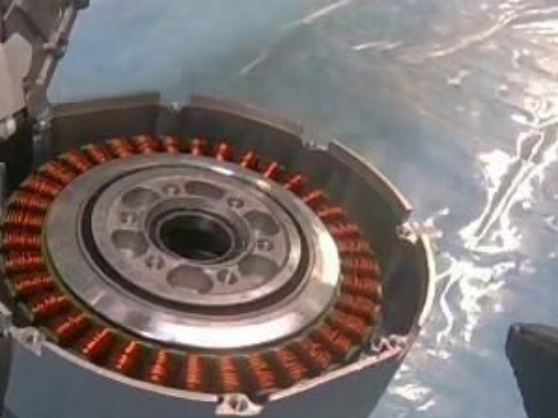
### what is distance of the spot at pixel (301, 394) to the camera
Spell it out.
one hundred sixteen millimetres

### what is distance between the spot at pixel (129, 96) and the spot at pixel (333, 68)
Spell it out.
one hundred thirty-seven millimetres

### Order the spot at pixel (129, 96) and the spot at pixel (251, 377) by distance to the camera: which is closest?
the spot at pixel (251, 377)

